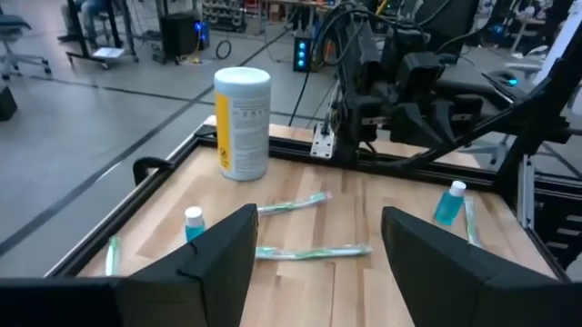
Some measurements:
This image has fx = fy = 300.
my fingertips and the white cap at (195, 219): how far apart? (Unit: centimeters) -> About 33.6 centimeters
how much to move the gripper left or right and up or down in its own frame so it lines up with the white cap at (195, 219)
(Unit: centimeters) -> 14.7 centimeters to the left, 15.2 centimeters down
